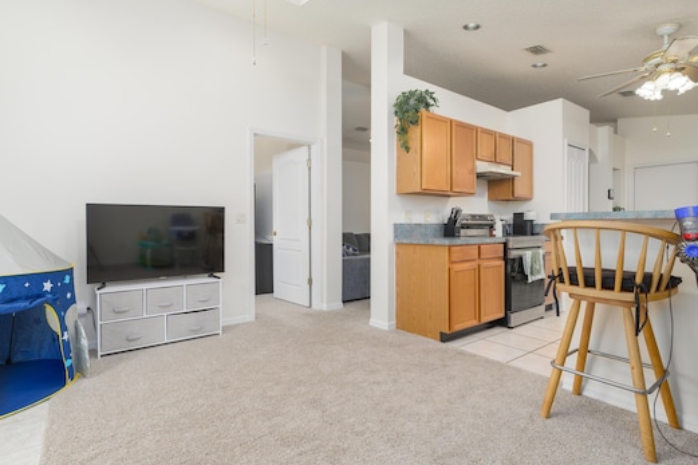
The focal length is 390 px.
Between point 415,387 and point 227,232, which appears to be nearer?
point 415,387

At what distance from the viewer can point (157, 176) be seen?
3.43m

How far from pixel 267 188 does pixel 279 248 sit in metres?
2.08

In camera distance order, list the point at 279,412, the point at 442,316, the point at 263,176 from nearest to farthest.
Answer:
the point at 279,412 → the point at 442,316 → the point at 263,176

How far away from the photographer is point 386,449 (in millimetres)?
1818

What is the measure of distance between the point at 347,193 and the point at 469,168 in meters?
5.34

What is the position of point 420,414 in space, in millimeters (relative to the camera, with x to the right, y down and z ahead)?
(378, 986, 2155)

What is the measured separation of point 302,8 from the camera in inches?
147

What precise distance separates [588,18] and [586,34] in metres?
0.36

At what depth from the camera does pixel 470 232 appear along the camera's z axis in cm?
451

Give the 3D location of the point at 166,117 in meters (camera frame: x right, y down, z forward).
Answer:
(-1.68, -1.06, 3.47)

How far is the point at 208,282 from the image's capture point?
3478 millimetres

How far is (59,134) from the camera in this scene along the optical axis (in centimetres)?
293

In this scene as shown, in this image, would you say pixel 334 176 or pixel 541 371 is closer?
pixel 541 371

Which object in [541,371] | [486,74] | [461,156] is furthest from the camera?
[486,74]

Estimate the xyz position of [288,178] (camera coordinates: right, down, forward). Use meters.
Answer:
(-0.80, -0.70, 5.03)

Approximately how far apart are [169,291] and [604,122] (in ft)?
26.3

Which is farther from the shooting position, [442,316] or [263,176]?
[263,176]

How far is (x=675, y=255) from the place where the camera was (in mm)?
1689

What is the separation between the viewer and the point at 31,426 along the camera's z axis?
1.93 meters

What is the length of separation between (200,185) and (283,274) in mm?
1948

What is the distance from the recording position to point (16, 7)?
2.74 metres

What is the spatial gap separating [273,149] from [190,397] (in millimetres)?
4775
